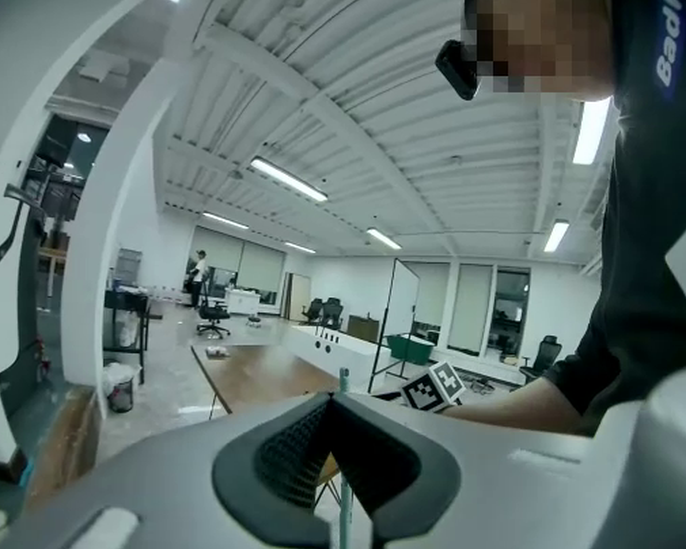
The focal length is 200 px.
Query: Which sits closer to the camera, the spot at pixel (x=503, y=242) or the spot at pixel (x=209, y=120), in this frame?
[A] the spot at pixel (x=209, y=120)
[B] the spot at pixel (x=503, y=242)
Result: [A]
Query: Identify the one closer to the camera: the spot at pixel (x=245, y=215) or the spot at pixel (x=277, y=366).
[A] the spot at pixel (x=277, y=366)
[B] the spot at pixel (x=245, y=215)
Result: [A]
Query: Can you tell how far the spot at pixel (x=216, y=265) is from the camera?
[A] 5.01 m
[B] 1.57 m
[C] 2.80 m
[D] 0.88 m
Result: [A]
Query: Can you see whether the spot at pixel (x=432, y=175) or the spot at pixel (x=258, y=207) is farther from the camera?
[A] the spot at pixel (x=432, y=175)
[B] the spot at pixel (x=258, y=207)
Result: [B]
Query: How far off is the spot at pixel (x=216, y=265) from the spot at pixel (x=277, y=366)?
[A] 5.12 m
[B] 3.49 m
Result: [A]
